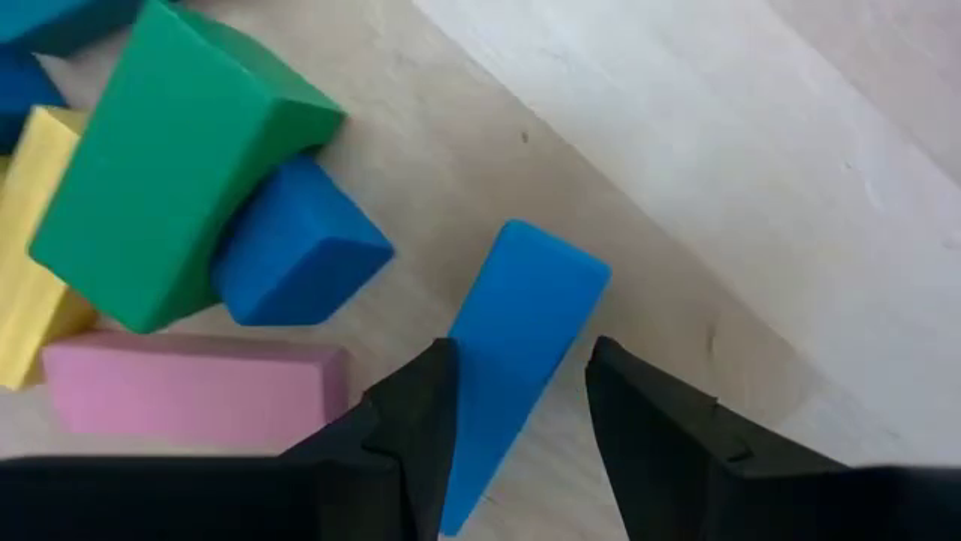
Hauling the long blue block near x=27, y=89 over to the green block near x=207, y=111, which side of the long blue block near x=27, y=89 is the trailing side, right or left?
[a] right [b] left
b
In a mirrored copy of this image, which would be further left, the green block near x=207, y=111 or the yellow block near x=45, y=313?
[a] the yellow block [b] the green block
b
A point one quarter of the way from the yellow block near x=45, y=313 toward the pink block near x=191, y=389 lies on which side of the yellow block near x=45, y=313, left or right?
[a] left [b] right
b
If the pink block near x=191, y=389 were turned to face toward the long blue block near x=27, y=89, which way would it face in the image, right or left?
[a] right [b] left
b
